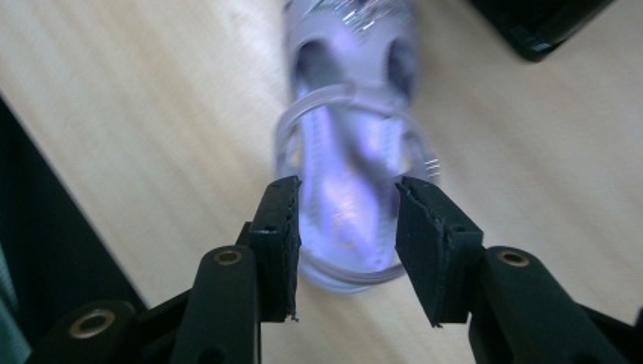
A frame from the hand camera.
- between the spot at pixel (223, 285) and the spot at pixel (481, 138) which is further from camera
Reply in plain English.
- It would be the spot at pixel (481, 138).
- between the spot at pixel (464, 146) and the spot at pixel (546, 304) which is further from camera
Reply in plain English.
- It would be the spot at pixel (464, 146).
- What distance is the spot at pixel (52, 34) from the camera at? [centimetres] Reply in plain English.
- It's about 18.8 cm away.
